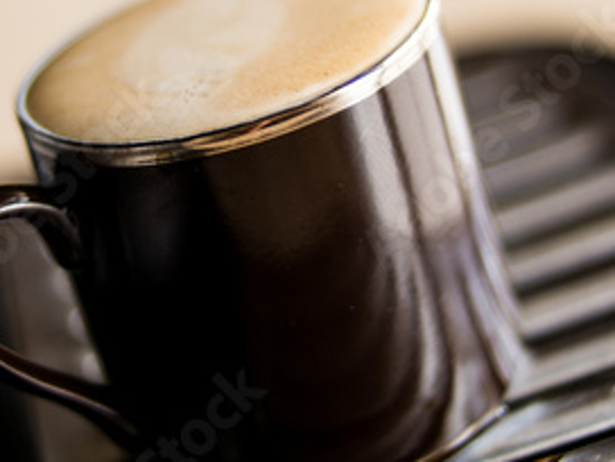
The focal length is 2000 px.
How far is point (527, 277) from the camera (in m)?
0.33
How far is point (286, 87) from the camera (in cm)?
28.8
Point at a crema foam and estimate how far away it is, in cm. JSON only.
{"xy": [227, 48], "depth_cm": 30.8}
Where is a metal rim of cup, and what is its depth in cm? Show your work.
Position in the image: (247, 127)
Endpoints: (35, 141), (437, 32)
Size in the image = √((437 − 35)² + (141 − 32)²) = 417 px
True size ≈ 5.9 cm
Depth = focal length × true size / size in the image = 2000 × 5.9 / 417 = 28.3 cm
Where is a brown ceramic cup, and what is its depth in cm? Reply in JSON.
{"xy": [270, 257], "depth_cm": 28.5}
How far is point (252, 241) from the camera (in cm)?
28.4
